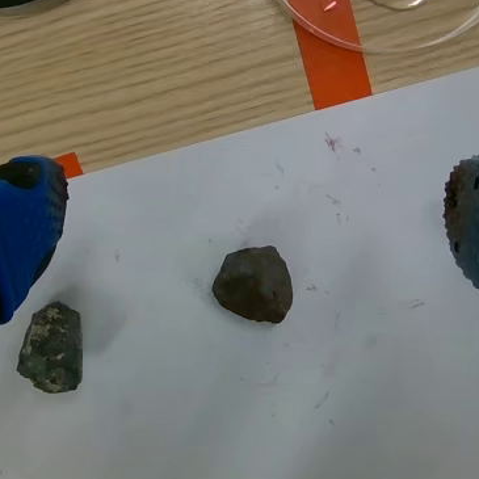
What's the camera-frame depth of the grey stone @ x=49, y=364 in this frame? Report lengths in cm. 16.2 centimeters.
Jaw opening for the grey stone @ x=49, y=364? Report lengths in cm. 1.8 centimeters.
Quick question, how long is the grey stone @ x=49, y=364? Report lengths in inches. 1.1 inches.
